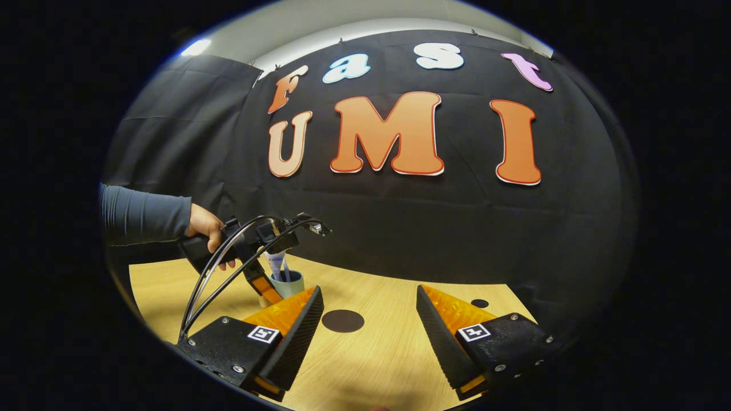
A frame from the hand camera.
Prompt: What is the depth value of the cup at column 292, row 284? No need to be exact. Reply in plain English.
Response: I'd say 33 cm.

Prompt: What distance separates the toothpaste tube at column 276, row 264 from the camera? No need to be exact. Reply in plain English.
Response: It's 34 cm away.

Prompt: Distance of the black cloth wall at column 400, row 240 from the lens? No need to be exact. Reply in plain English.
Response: Depth: 54 cm.

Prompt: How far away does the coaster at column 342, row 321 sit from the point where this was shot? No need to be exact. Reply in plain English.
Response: 33 cm or so.

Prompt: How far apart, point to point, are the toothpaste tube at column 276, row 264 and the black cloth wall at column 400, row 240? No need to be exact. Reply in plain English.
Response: approx 36 cm

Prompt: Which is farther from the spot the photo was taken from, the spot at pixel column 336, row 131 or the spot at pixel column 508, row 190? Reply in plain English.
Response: The more distant is the spot at pixel column 336, row 131.

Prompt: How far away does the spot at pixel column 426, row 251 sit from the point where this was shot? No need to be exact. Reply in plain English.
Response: Its depth is about 51 cm.

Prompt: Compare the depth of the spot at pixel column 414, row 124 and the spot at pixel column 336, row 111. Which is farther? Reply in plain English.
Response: It's the spot at pixel column 336, row 111.

